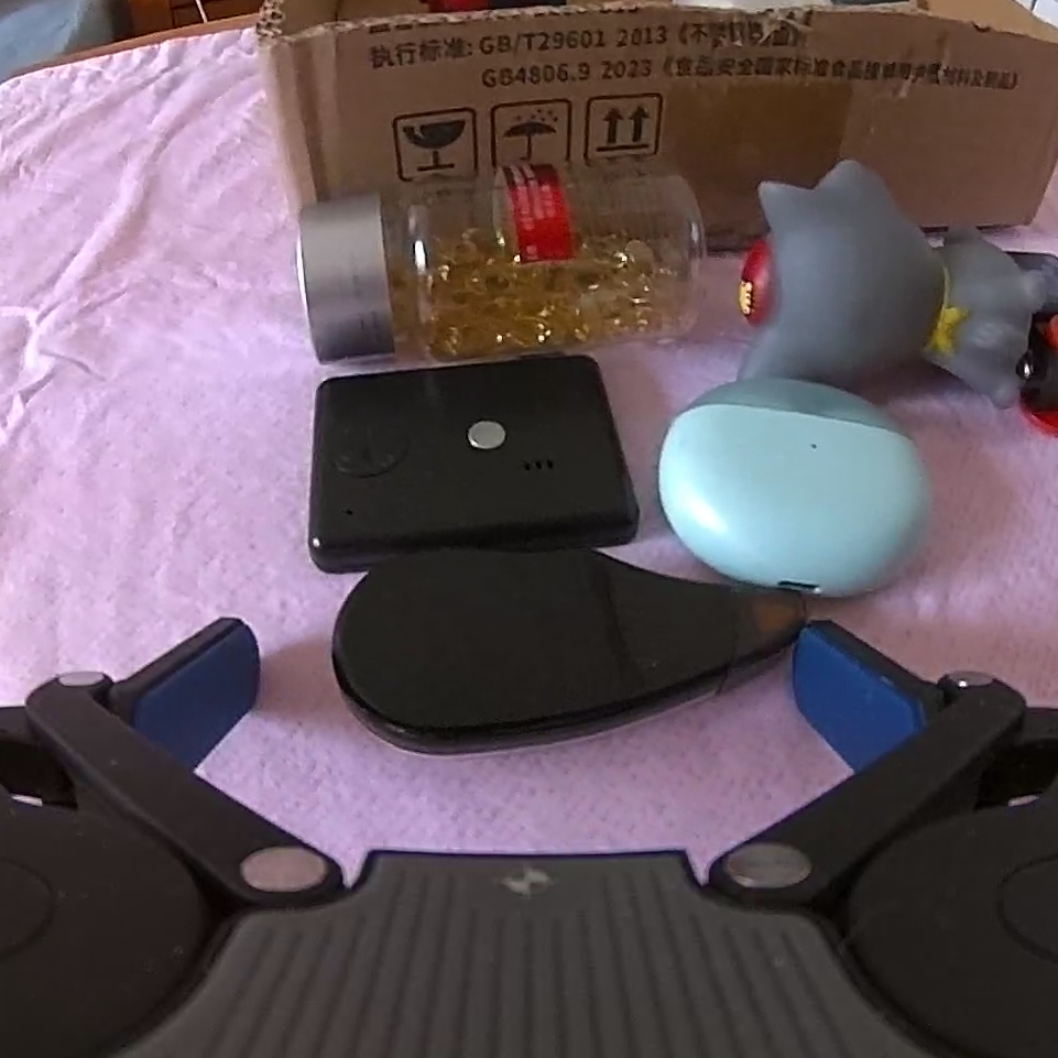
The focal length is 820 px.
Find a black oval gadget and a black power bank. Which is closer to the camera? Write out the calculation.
Black oval gadget: pixel (458, 650), depth ≈ 14.0 cm
Black power bank: pixel (508, 451), depth ≈ 17.5 cm
Depths: 14.0 < 17.5
Closer to the camera: black oval gadget
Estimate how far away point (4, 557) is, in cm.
16.3
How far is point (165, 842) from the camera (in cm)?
6.3
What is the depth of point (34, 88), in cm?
34.1
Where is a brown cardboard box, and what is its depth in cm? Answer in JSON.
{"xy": [953, 94], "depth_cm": 20.4}
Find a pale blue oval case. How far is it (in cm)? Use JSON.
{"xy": [783, 481], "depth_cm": 15.5}
